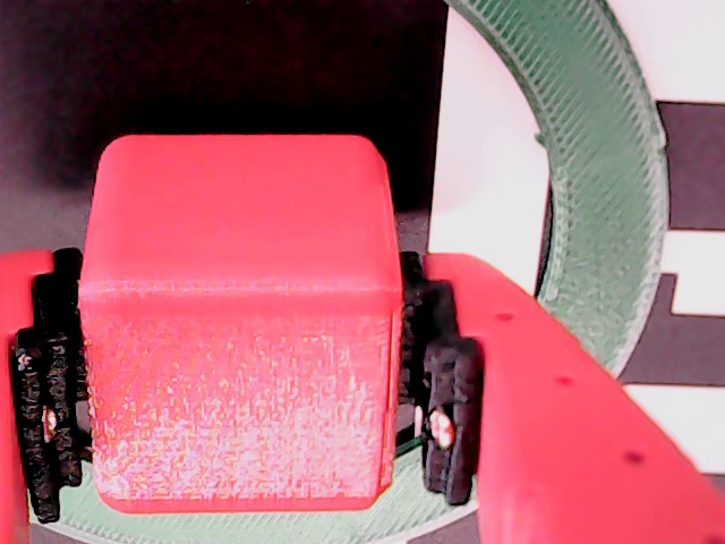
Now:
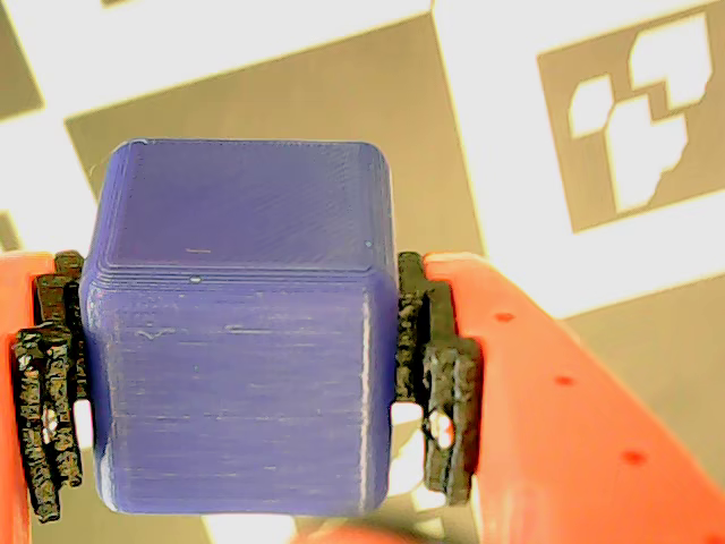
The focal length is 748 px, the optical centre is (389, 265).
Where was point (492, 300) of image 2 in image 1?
moved
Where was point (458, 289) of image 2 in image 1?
moved
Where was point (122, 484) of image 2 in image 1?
moved
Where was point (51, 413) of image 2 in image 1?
moved
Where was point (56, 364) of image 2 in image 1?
moved
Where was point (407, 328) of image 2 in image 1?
moved
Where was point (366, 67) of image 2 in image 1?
hidden
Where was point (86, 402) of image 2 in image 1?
moved
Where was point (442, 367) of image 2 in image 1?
moved
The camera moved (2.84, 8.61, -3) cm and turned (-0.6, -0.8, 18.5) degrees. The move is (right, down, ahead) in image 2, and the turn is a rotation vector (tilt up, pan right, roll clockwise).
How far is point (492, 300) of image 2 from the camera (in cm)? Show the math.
Match in image 1: it moved, so can't triangulate
Estimated depth: about 11.4 cm
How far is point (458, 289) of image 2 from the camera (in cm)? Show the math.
Match in image 1: it moved, so can't triangulate
Estimated depth: about 11.8 cm
